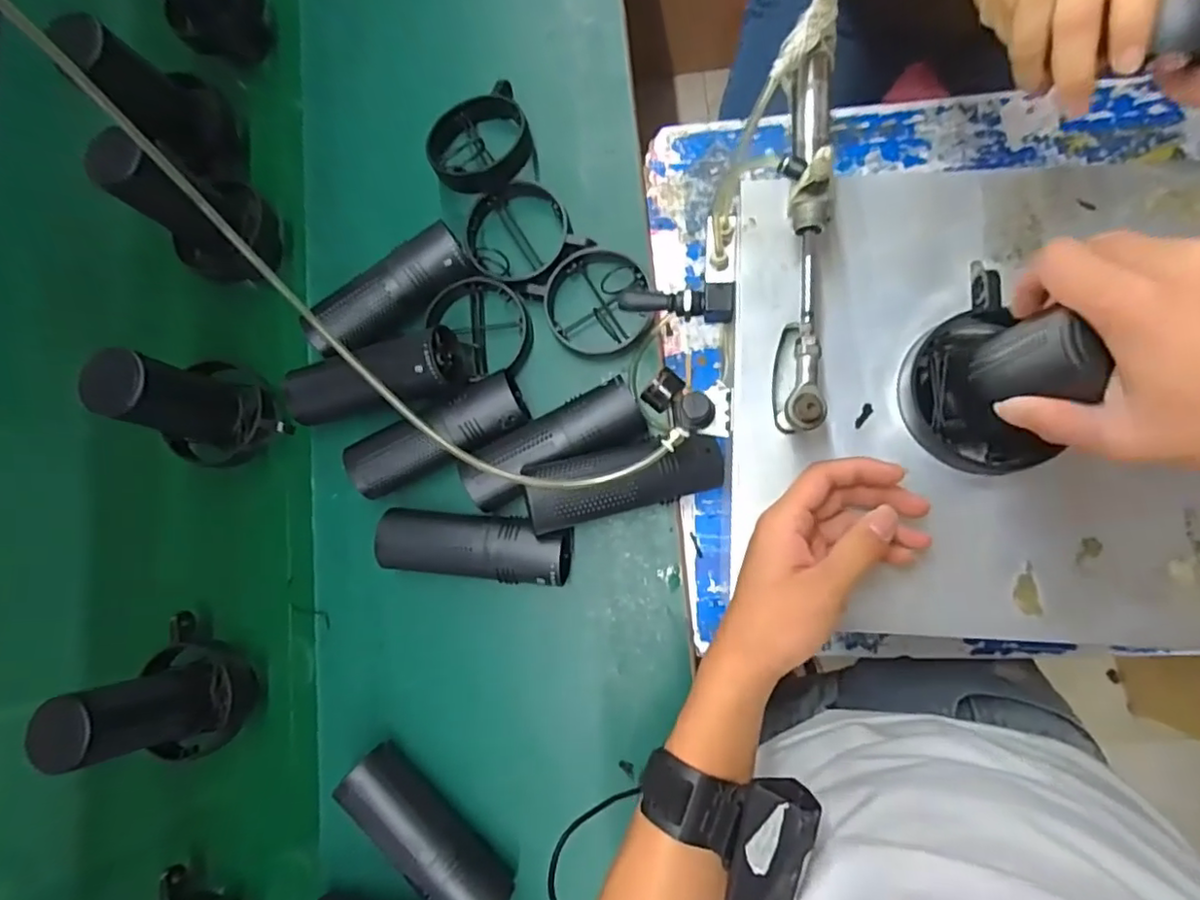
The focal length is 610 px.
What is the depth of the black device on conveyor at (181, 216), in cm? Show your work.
Opposite edges: (85, 168), (282, 256)
Physical size ≈ 19.8 cm
Apparent size = √((282 - 85)² + (256 - 168)²) = 216 px
Distance from the camera = focal length × physical size / apparent size = 610 × 19.8 / 216 = 55.9 cm
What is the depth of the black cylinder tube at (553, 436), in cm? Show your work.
Opposite edges: (466, 490), (638, 400)
Physical size ≈ 16.9 cm
Apparent size = √((638 - 466)² + (490 - 400)²) = 194 px
Distance from the camera = focal length × physical size / apparent size = 610 × 16.9 / 194 = 53.1 cm
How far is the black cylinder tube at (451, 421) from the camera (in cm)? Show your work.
Opposite edges: (350, 480), (519, 392)
Physical size ≈ 17.3 cm
Apparent size = √((519 - 350)² + (480 - 392)²) = 191 px
Distance from the camera = focal length × physical size / apparent size = 610 × 17.3 / 191 = 55.3 cm
